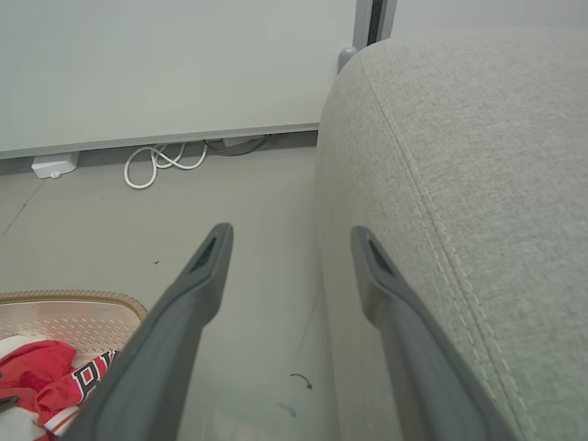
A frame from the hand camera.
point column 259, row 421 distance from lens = 379mm
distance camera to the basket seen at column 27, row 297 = 333mm
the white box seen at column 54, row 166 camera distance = 705mm
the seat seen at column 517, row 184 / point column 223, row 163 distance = 660mm
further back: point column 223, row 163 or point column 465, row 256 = point column 223, row 163
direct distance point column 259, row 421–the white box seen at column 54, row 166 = 739mm
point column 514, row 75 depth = 210mm
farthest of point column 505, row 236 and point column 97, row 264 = point column 97, row 264
